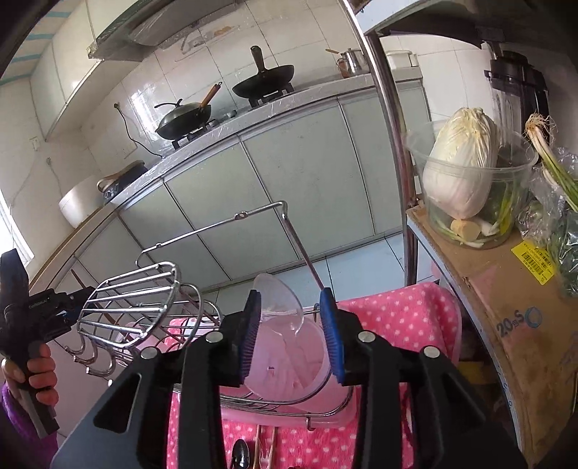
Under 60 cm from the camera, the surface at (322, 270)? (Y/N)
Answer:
N.
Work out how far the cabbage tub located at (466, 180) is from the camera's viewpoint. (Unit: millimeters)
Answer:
218
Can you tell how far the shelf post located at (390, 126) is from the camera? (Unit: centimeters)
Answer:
33.2
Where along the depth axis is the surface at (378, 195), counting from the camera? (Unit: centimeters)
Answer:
92.1
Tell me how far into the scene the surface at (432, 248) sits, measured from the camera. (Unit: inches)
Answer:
12.7
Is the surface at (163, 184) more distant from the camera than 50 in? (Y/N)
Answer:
N.
